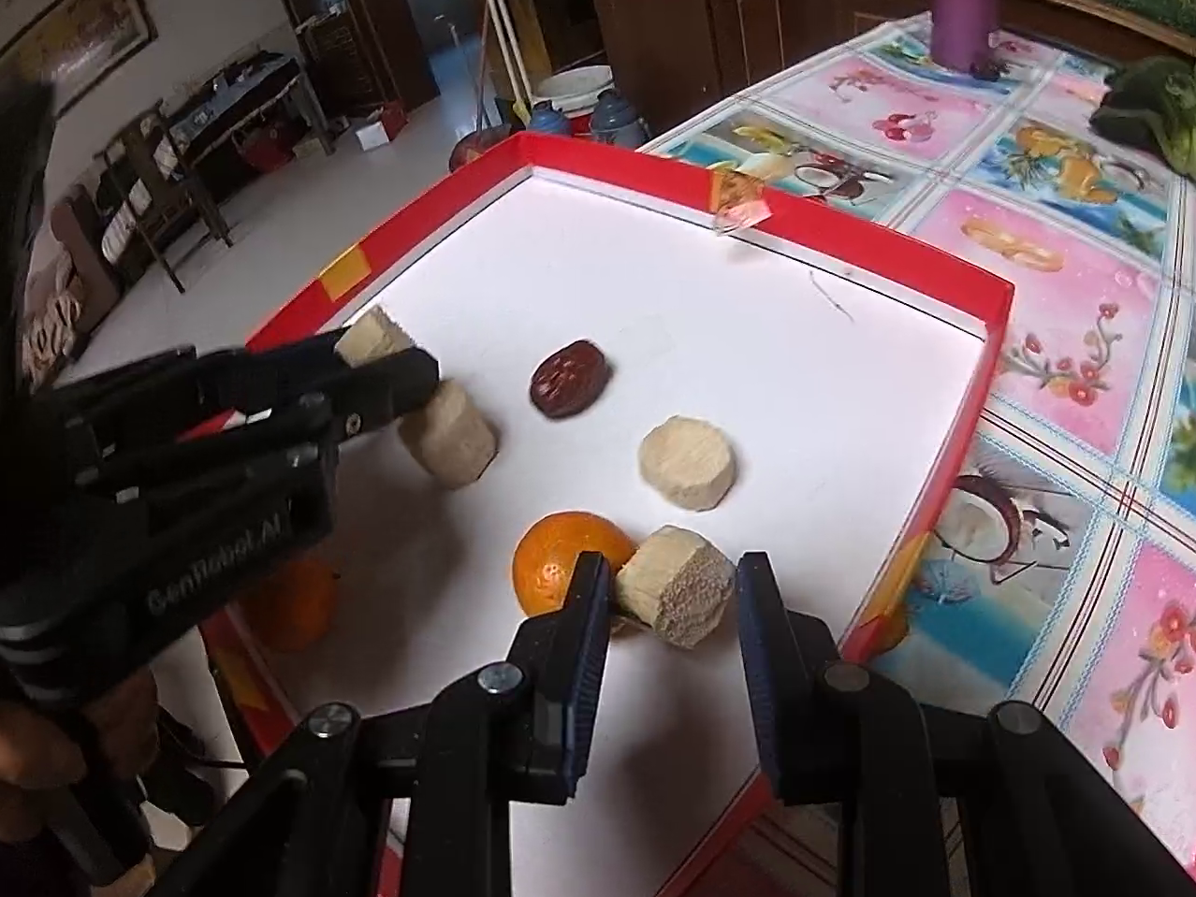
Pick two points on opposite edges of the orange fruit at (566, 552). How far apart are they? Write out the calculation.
Physical size ≈ 2.9 cm
Endpoints: (514, 587), (611, 522)
Size in the image = √((611 - 514)² + (587 - 522)²) = 117 px
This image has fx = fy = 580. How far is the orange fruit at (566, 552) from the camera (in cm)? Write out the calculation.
Distance from the camera = focal length × physical size / size in the image = 580 × 2.9 / 117 = 14.4 cm
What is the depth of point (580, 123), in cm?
152.8
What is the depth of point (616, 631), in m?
0.13
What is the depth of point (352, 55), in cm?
261.7
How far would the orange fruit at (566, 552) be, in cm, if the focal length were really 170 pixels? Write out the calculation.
Distance from the camera = focal length × physical size / size in the image = 170 × 2.9 / 117 = 4.2 cm
